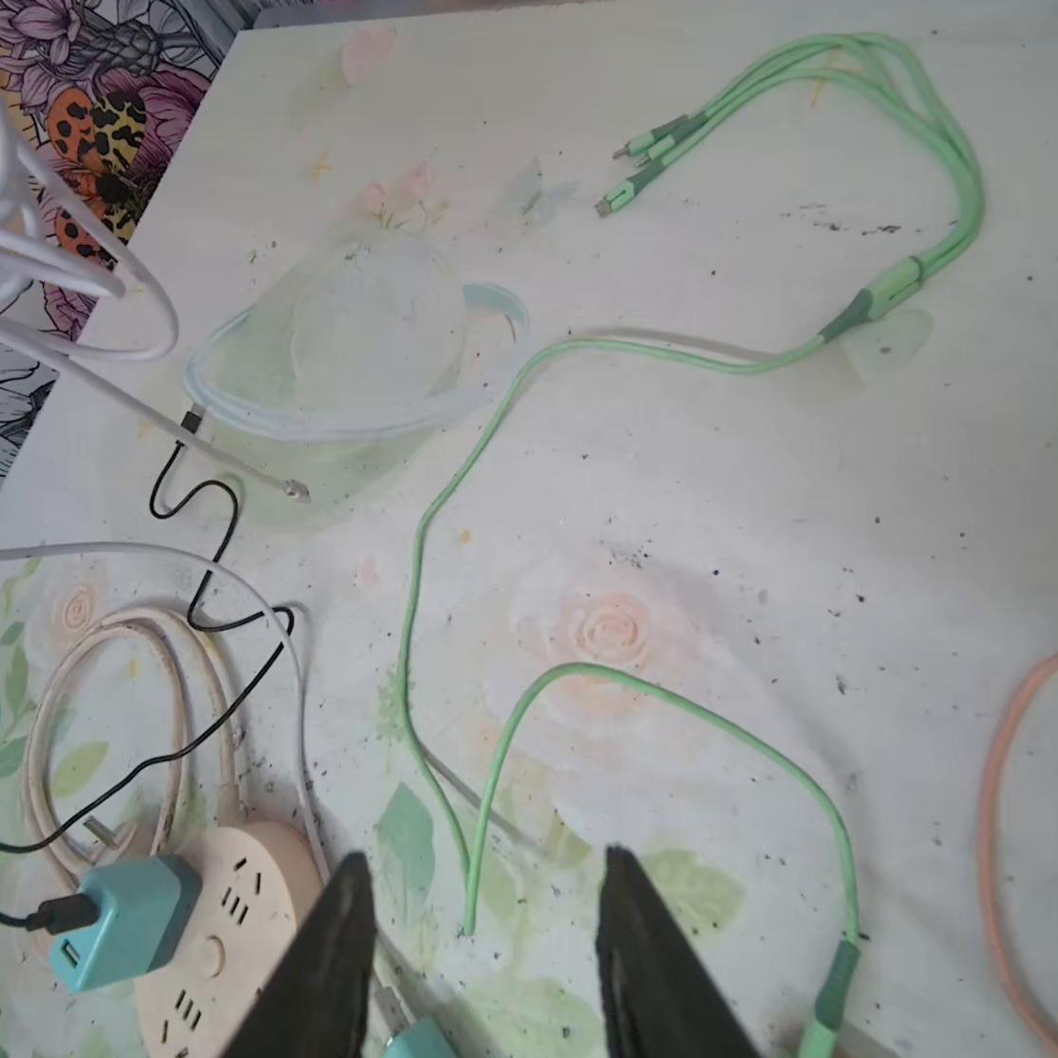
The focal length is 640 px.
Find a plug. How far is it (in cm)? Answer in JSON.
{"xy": [136, 897], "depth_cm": 27.1}
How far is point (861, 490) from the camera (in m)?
0.246
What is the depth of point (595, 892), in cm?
25.0
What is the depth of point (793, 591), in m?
0.248
